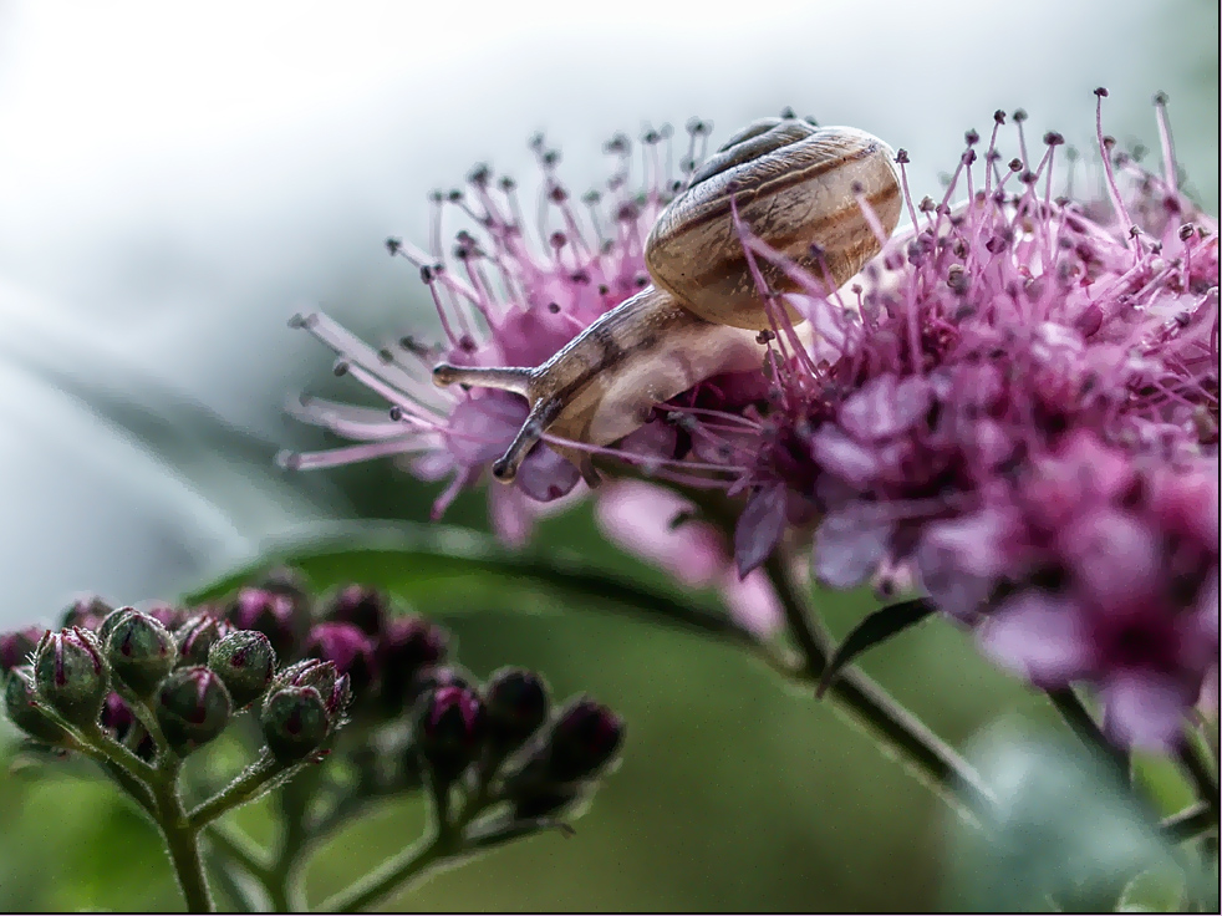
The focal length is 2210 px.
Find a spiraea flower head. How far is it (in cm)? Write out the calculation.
Position in the image: (884, 410)
Endpoints: (304, 322), (1211, 453)
Size in pixels = sqrt((1211 - 304)^2 + (453 - 322)^2) = 916 px
Actual size ≈ 2.6 cm
Distance = focal length * actual size / size in pixels = 2210 * 2.6 / 916 = 6.3 cm
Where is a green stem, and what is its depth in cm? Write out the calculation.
Position in the image: (877, 703)
Endpoints: (767, 564), (978, 813)
Size in pixels = sqrt((978 - 767)^2 + (813 - 564)^2) = 326 px
Actual size ≈ 1.0 cm
Distance = focal length * actual size / size in pixels = 2210 * 1.0 / 326 = 6.8 cm
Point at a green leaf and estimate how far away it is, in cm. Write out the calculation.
Position in the image: (464, 574)
Endpoints: (191, 595), (739, 630)
Size in pixels = sqrt((739 - 191)^2 + (630 - 595)^2) = 549 px
Actual size ≈ 1.9 cm
Distance = focal length * actual size / size in pixels = 2210 * 1.9 / 549 = 7.6 cm
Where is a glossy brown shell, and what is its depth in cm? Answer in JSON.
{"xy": [773, 209], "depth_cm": 6.5}
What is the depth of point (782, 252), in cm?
6.5
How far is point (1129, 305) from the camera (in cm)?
6.3
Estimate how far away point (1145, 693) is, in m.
0.052
